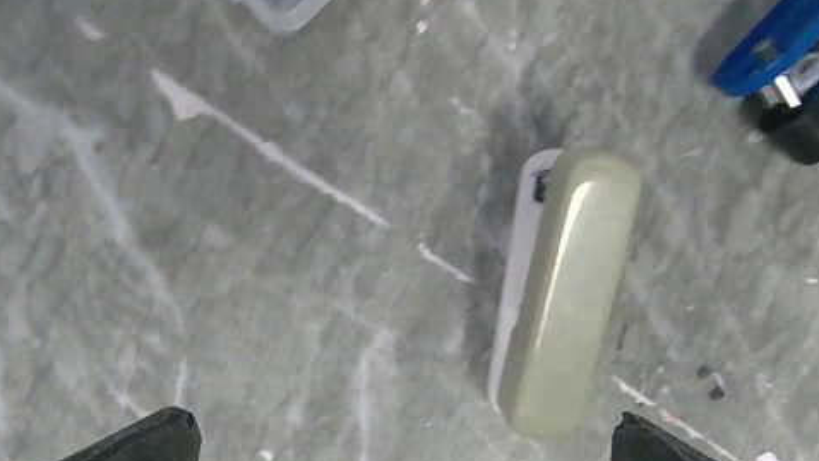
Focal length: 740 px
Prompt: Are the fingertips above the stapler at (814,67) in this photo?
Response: No.

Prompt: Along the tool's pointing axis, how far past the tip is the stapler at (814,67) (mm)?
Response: 181 millimetres from the fingertips.

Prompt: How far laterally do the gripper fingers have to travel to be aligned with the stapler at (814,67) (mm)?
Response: Something like 153 millimetres right.

